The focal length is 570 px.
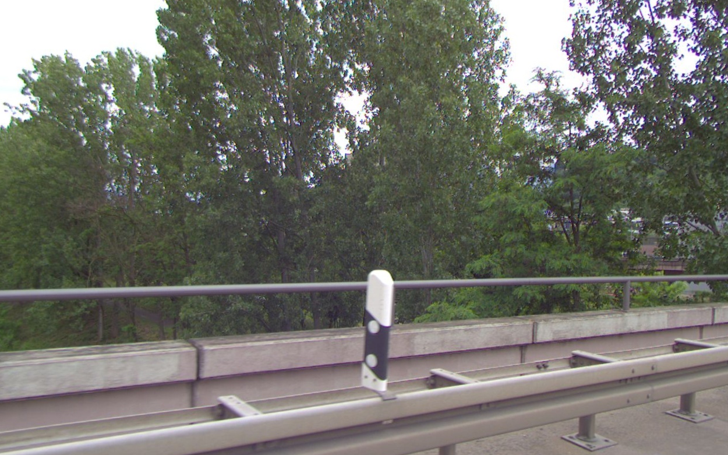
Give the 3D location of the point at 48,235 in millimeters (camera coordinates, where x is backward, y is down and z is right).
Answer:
(-41746, 588, -23578)

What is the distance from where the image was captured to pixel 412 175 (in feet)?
57.8

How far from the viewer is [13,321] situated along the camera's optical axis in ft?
183

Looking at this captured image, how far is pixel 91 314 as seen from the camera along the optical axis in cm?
5589

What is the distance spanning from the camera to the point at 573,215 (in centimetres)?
1544

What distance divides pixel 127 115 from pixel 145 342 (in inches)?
672

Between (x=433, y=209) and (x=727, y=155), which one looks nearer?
(x=727, y=155)

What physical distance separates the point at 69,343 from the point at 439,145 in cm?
4594

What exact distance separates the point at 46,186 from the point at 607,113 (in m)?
43.7

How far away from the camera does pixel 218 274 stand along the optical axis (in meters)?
22.3

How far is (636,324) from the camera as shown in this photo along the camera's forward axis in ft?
19.6

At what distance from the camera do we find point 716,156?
12797 millimetres

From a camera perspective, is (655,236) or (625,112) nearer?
(625,112)

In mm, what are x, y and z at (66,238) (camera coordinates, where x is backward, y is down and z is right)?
(-44323, 829, -23551)

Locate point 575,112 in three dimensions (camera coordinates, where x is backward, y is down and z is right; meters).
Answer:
(-14.38, -2.69, 5.15)

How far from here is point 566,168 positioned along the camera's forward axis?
15.5m

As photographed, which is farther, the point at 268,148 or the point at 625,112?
the point at 268,148

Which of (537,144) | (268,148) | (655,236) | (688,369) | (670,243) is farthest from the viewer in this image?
(268,148)

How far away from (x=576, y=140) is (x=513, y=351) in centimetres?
1221

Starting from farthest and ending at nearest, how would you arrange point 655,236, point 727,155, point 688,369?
point 655,236 > point 727,155 > point 688,369

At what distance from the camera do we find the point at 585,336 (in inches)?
225

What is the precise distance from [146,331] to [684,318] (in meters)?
46.8

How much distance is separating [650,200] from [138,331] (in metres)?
43.2
